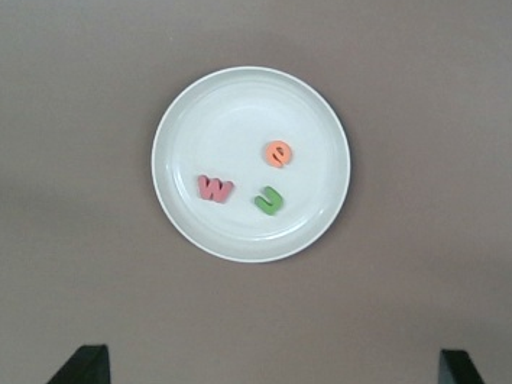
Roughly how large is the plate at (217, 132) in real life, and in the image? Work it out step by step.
Real size ≈ 19.9 cm
Edges: (152, 164), (349, 164)
Apparent size = 349 - 152 = 197 px
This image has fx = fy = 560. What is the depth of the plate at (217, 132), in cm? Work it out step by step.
Depth = focal length × real size / apparent size = 560 × 19.9 / 197 = 56.6 cm
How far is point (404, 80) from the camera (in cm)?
57.0
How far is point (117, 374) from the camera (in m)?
0.62
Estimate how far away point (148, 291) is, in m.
0.61
